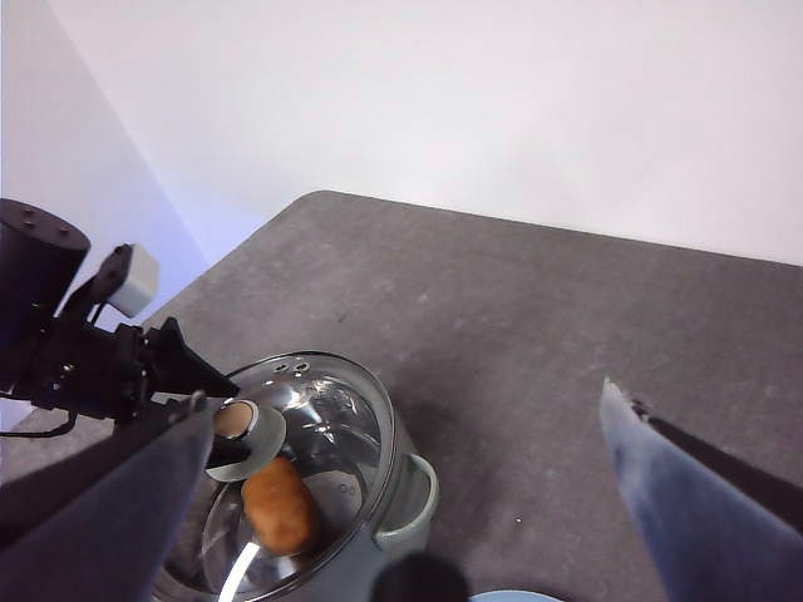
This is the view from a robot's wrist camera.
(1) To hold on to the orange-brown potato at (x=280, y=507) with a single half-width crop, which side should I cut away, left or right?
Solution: right
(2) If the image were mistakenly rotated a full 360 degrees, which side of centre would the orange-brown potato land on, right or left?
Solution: left
